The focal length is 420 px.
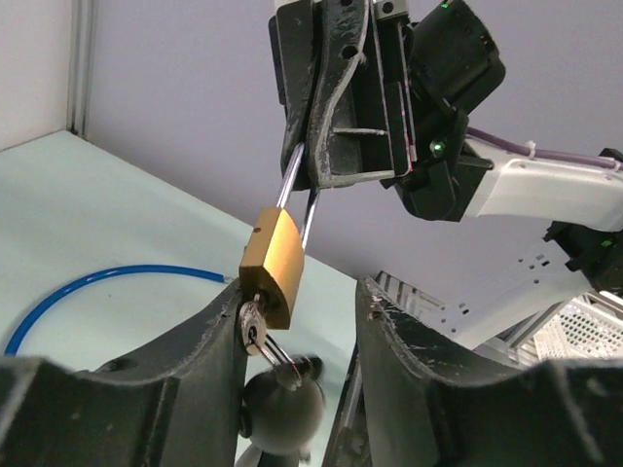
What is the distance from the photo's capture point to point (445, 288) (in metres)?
0.862

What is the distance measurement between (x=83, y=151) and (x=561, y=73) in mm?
851

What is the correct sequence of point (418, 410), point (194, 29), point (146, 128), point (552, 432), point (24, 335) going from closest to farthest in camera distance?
point (552, 432) < point (418, 410) < point (24, 335) < point (194, 29) < point (146, 128)

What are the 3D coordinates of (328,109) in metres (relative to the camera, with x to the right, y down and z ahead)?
(0.007, -0.053, 0.179)

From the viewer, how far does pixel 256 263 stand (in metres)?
0.117

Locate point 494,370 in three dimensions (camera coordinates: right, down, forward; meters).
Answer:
(0.030, 0.023, 0.069)

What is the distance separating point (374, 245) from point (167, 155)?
47.0 centimetres

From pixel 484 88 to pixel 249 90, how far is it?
546 millimetres

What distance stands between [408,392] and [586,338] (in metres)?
1.083

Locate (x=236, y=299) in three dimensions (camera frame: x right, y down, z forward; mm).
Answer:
(-21, 18, 117)

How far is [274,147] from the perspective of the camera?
0.806m

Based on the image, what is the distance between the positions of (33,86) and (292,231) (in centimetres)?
83.2

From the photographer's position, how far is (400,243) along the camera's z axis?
0.837 m

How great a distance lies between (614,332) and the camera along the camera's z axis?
90.7 cm

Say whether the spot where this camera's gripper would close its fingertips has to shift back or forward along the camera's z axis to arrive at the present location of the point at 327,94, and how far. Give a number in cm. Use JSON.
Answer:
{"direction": "forward", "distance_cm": 3.7}

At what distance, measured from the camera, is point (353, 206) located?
0.822m

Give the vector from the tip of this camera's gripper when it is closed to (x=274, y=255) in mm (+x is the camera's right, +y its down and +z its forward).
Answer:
(-8, -13, -26)

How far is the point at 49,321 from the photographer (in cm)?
52.4

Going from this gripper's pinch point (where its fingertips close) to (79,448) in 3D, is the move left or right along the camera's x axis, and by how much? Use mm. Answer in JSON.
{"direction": "left", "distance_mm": 20}

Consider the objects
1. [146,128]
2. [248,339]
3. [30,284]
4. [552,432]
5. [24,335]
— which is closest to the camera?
[552,432]

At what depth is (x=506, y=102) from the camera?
65.6cm

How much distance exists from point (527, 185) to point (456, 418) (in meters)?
0.359

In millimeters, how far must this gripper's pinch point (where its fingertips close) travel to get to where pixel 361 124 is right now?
112

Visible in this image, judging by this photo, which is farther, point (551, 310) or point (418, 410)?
point (551, 310)

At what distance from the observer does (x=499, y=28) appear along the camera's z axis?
610mm

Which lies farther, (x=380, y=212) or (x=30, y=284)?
(x=380, y=212)

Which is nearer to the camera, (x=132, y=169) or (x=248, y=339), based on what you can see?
(x=248, y=339)
